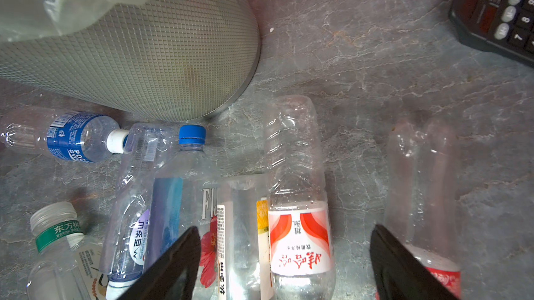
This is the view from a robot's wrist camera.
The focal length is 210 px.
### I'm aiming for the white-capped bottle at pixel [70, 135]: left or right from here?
left

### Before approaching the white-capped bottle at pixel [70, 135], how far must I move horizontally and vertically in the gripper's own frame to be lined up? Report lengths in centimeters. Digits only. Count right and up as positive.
[-26.9, -4.8]

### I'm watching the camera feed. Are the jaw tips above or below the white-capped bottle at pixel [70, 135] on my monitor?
below

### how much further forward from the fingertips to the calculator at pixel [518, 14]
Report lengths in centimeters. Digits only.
19.5

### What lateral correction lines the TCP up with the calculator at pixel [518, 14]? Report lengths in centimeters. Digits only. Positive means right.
+25.7

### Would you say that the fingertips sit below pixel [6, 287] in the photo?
no

